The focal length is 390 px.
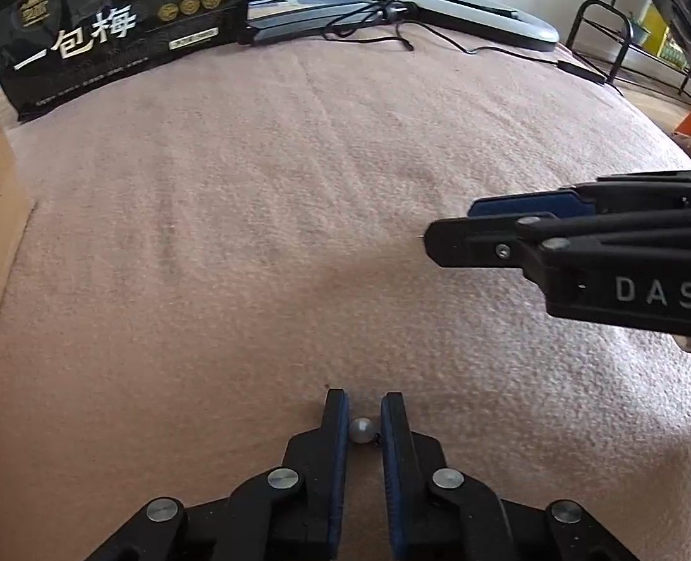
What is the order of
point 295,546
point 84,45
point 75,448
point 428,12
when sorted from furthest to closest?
point 428,12, point 84,45, point 75,448, point 295,546

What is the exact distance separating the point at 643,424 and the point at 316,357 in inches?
5.47

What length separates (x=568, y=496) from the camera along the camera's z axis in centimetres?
10.4

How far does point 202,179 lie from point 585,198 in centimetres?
17.6

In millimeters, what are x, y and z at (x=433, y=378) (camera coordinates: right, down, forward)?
(30, 34, 129)

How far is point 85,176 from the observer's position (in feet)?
0.602

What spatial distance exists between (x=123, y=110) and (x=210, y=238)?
0.532 feet

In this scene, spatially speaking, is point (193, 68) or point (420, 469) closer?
point (420, 469)

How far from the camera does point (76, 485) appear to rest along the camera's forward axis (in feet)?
0.309

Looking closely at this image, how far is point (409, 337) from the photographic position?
13.8 cm

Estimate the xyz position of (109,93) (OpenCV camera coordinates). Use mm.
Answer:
(-192, -155, 249)

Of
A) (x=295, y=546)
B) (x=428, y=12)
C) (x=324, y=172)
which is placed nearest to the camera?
(x=295, y=546)

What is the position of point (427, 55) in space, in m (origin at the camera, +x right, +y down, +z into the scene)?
(0.073, -0.210, 0.314)

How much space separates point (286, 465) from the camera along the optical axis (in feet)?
0.265

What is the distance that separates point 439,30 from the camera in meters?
0.375

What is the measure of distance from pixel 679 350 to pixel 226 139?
0.893 ft

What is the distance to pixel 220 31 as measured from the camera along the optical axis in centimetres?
29.3

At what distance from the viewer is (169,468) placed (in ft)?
0.338

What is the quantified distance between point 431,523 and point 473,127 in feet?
0.772

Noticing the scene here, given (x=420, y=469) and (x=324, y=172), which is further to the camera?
(x=324, y=172)

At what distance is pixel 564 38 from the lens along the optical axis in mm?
1571

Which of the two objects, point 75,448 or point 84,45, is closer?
point 75,448

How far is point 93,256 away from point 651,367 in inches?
10.32
